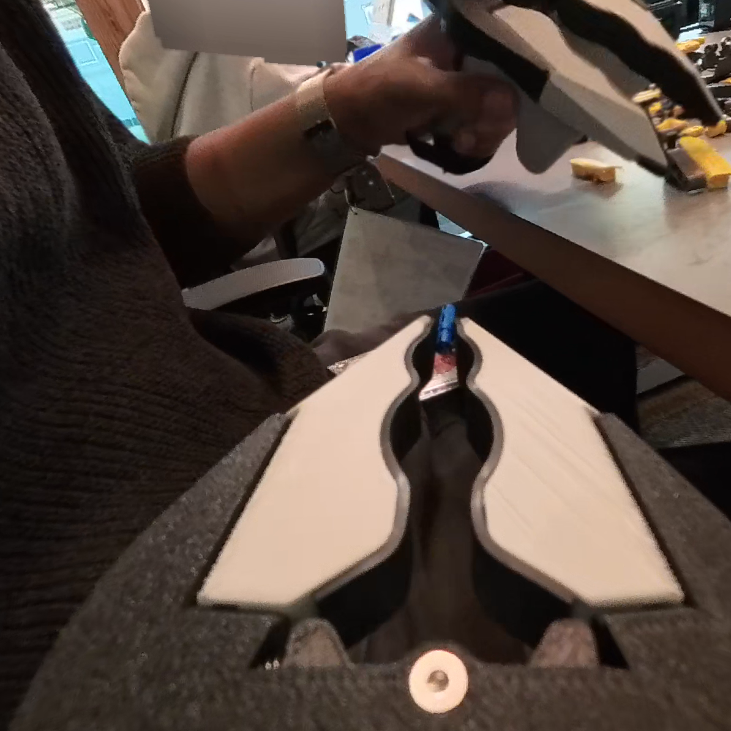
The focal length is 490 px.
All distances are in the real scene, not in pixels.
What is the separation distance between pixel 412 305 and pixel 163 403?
2.483ft

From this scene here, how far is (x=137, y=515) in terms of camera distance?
18.1 centimetres

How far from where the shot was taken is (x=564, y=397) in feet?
0.308

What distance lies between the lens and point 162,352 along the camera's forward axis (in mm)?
223

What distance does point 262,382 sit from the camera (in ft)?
0.896

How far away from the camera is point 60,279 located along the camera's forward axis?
0.727ft

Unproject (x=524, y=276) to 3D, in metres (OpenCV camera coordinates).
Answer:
(0.298, -0.165, 0.875)

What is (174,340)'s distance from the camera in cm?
23.5

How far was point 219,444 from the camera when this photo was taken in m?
0.230

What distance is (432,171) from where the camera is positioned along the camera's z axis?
398 mm

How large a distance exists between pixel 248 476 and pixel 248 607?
0.024 meters

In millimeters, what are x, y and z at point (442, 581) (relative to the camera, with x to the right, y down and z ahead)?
(35, 95, 213)

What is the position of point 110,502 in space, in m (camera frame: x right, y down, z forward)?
(-0.080, 0.045, 0.177)

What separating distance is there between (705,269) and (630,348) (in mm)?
252

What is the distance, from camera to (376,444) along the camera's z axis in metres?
0.090
